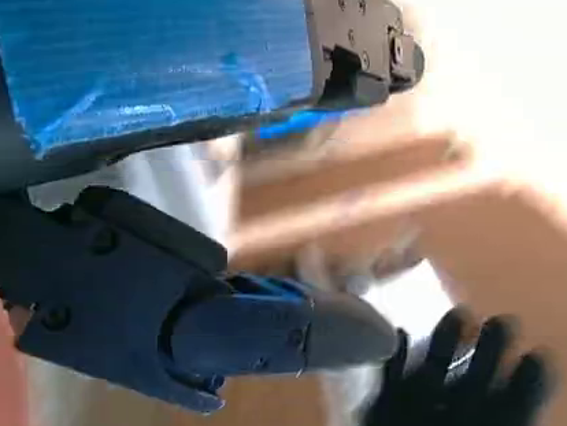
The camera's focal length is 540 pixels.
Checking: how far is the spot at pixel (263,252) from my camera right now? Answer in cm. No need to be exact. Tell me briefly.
Looks like 374 centimetres.
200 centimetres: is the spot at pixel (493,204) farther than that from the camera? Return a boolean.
true
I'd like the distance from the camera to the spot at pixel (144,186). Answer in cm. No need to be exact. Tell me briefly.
Approximately 105 centimetres.
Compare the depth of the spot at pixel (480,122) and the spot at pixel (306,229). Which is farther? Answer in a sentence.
I'd go with the spot at pixel (480,122).
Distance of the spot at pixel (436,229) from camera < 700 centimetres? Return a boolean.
true
